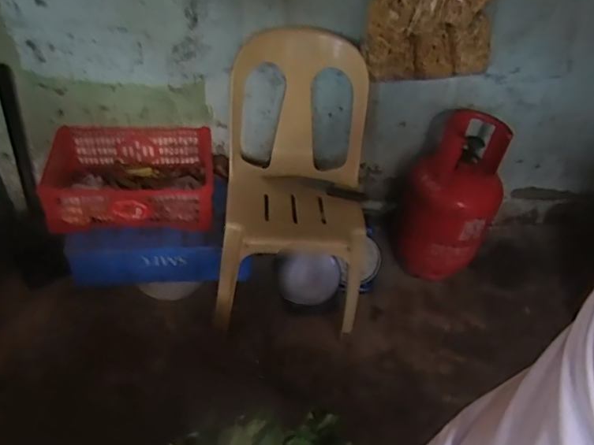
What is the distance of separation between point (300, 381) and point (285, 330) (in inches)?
6.91

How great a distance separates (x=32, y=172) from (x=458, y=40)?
1.291 m

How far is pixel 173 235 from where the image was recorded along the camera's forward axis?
139.7 cm

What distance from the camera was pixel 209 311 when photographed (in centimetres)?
162.9

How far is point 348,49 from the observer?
1.421 m

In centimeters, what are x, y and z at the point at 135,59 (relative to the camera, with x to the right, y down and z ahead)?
(-45.2, -45.4, 144.0)

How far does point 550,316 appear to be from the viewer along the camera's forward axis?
5.694 ft

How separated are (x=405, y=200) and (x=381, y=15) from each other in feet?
1.734

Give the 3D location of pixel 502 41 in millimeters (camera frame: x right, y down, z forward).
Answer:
(549, -483, 1404)

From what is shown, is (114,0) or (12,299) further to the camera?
(12,299)

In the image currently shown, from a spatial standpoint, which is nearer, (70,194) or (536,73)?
(70,194)

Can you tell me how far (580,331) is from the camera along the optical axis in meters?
0.246

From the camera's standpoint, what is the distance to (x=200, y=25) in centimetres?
141.9

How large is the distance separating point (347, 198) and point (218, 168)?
0.430 meters

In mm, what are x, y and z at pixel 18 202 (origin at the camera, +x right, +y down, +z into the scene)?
(-883, -61, 1609)

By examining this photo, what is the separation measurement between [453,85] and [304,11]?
48.1 cm

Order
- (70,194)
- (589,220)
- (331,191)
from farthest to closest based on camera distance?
(589,220)
(331,191)
(70,194)

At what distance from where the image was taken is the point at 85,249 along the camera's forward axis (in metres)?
1.346

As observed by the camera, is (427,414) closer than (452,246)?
Yes

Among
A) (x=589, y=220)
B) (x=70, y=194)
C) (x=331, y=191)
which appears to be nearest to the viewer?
(x=70, y=194)

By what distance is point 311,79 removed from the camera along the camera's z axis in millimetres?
1517

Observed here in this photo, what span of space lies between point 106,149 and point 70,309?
505mm

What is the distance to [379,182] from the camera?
5.866 feet
